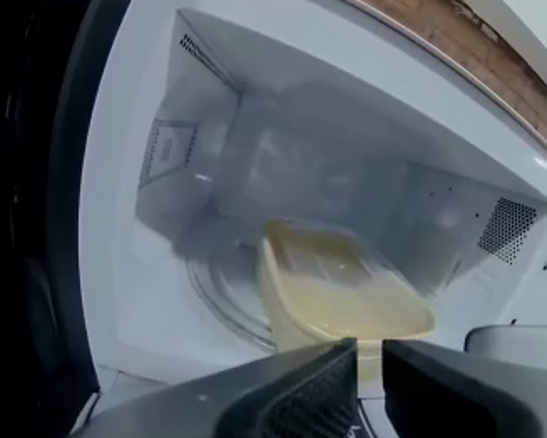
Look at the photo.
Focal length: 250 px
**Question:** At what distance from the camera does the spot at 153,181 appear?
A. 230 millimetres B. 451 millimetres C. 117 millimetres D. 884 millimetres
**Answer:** A

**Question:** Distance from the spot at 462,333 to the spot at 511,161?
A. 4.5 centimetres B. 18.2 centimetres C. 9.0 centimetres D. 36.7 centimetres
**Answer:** B

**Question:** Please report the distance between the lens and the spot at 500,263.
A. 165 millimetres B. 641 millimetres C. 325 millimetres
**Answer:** A

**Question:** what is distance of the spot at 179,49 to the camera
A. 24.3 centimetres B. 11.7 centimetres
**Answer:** B

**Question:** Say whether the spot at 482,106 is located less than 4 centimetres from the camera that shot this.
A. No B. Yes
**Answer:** A

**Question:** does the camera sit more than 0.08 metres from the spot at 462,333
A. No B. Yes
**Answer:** B

